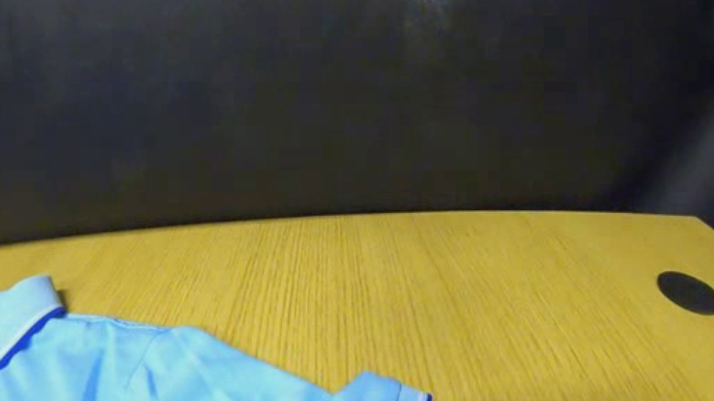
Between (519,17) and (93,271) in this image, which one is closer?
(93,271)

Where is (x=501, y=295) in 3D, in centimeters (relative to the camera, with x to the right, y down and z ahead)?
(9.0, 6.2, 25.5)

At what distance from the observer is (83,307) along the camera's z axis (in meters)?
0.24

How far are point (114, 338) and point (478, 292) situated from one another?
8.66 inches

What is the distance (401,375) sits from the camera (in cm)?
19.0

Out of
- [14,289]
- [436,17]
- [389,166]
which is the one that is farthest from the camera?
[389,166]

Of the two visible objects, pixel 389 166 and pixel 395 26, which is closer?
pixel 395 26

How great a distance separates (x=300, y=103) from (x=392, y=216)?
128 millimetres

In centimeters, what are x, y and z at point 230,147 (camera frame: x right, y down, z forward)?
(-9.8, -5.1, 34.0)

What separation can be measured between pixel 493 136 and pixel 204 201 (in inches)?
9.89

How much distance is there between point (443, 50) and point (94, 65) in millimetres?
266

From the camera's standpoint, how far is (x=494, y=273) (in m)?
0.28

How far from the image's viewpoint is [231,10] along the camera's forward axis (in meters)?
0.29

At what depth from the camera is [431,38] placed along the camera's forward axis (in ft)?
1.05

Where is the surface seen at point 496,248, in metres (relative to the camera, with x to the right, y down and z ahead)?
(0.104, 0.036, 0.316)

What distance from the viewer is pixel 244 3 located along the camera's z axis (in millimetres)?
290

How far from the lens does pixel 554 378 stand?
185mm

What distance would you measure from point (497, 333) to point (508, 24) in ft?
0.89

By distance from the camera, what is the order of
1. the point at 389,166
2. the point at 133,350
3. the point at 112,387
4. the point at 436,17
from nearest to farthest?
the point at 112,387 < the point at 133,350 < the point at 436,17 < the point at 389,166

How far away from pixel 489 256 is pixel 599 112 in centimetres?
20.4

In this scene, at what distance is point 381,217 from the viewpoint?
36.2cm

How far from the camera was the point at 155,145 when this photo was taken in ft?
1.08

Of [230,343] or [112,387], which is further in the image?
[230,343]
